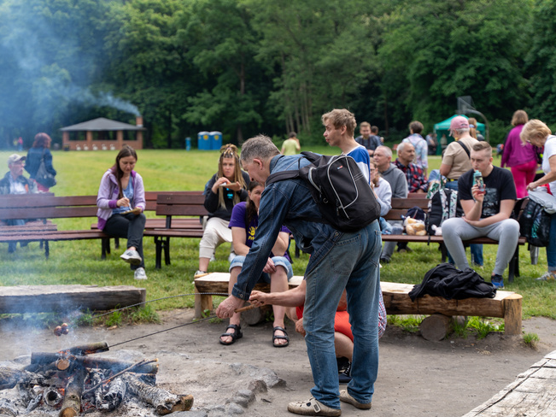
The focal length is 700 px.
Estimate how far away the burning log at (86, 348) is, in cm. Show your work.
Edges: (59, 351), (107, 343)
Actual size ≈ 33.0 cm
Size in pixels = √((107 − 59)² + (351 − 343)²) = 49 px
Distance from the camera = focal length × actual size / size in pixels = 700 × 33.0 / 49 = 471.4 cm
